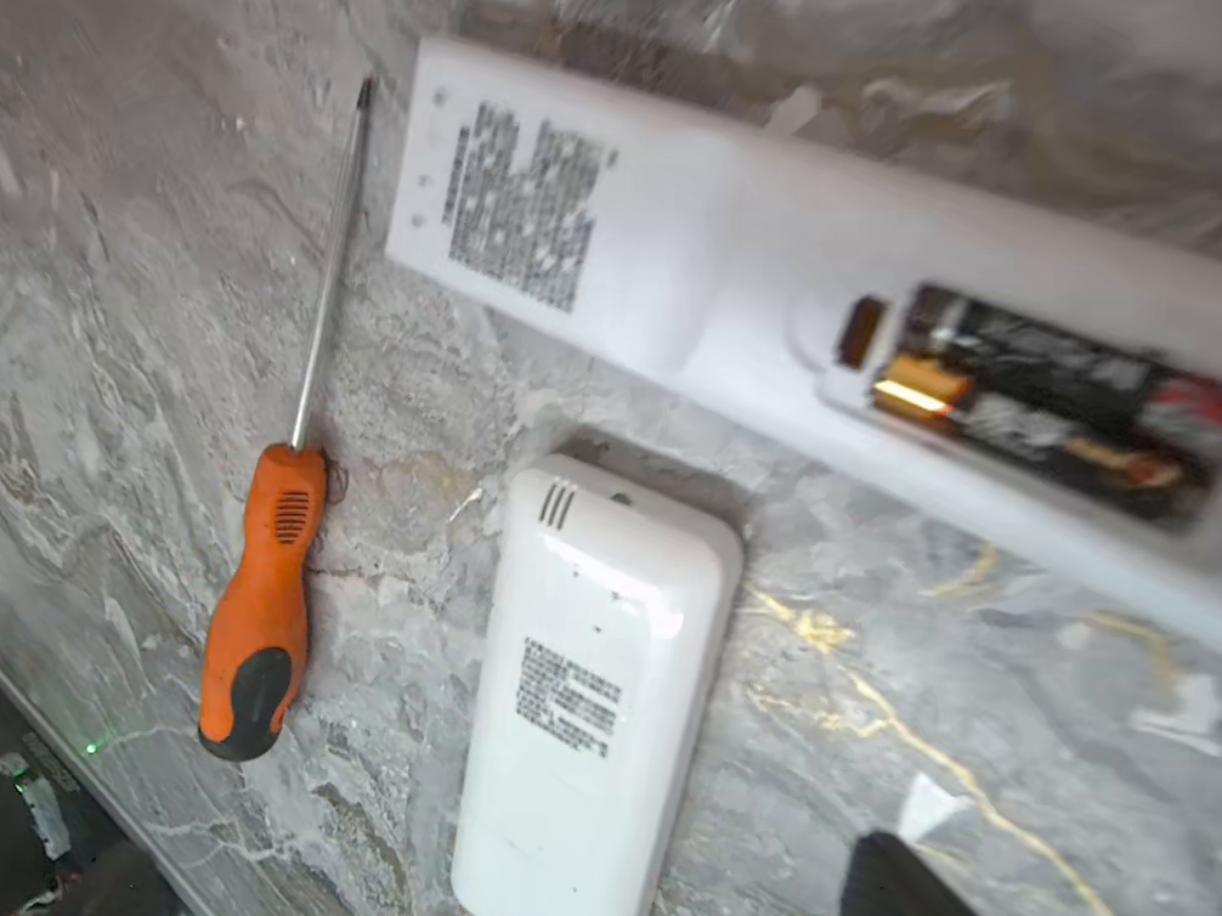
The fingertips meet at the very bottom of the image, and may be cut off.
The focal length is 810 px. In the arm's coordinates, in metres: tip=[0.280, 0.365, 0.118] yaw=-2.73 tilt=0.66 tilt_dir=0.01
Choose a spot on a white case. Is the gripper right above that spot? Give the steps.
White case: pixel (616, 564)
Going straight down, the gripper lands at: (763, 580)
Gap right in the picture ≈ -0.027 m
Gap up in the picture ≈ 0.004 m
Picture right, in the arm's axes = (cos(yaw), sin(yaw)) = (cos(-2.73), sin(-2.73)) = (-0.916, -0.400)
Picture up, in the arm's axes = (-sin(yaw), cos(yaw)) = (0.400, -0.916)
Move = gap right × picture right + gap up × picture up = -0.027 × (-0.916, -0.400) + 0.004 × (0.400, -0.916) = (0.026, 0.007) m
Goal = tip + move = (0.280, 0.365) + (0.026, 0.007) = (0.306, 0.372) m
Distance to move = √(0.026² + 0.007²) = 0.027 m
Lined up (within 0.02 m)? 0.027 ≥ 0.02, so no
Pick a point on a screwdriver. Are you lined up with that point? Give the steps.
Screwdriver: pixel (252, 669)
Going straight down, the gripper lands at: (763, 580)
Gap right in the picture ≈ -0.143 m
Gap up in the picture ≈ -0.053 m
Picture right, in the arm's axes = (cos(yaw), sin(yaw)) = (cos(-2.73), sin(-2.73)) = (-0.916, -0.400)
Picture up, in the arm's axes = (-sin(yaw), cos(yaw)) = (0.400, -0.916)
Move = gap right × picture right + gap up × picture up = -0.143 × (-0.916, -0.400) + (-0.053) × (0.400, -0.916) = (0.110, 0.106) m
Goal = tip + move = (0.280, 0.365) + (0.110, 0.106) = (0.390, 0.471) m
Distance to move = √(0.110² + 0.106²) = 0.153 m
Lined up (within 0.02 m)? 0.153 ≥ 0.02, so no
